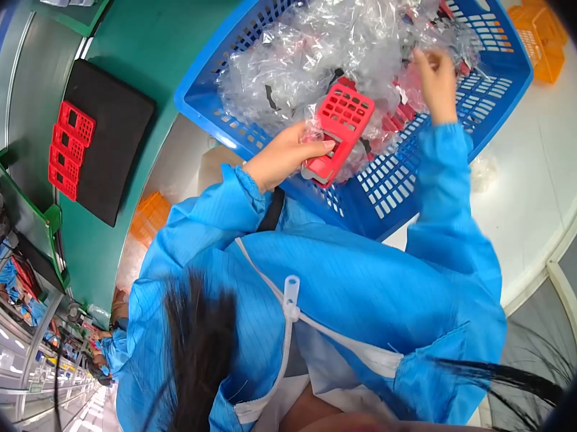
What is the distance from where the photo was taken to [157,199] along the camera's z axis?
1192mm

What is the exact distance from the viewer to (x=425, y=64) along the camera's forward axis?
22.0 centimetres

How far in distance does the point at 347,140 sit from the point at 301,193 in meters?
0.171

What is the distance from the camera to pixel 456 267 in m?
0.176

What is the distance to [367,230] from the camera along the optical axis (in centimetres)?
47.1

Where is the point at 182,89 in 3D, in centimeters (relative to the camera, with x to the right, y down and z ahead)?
(-16.2, -19.7, 27.4)

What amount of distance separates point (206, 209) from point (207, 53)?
23.2 centimetres

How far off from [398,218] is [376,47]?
0.370 m

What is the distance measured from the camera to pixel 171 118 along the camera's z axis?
1.134 ft

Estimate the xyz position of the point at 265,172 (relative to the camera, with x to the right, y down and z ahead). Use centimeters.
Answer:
(-2.8, -5.3, 26.8)

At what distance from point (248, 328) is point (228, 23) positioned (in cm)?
36.9

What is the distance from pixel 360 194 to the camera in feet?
1.876

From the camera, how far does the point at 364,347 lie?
0.107m

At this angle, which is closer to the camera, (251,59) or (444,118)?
(444,118)

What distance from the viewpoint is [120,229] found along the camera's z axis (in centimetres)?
49.1

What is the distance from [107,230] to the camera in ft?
1.565

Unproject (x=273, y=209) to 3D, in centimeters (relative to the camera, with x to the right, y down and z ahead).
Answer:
(-2.5, -1.1, 37.9)

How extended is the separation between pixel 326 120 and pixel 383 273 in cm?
19.3

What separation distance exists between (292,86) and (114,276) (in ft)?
2.869
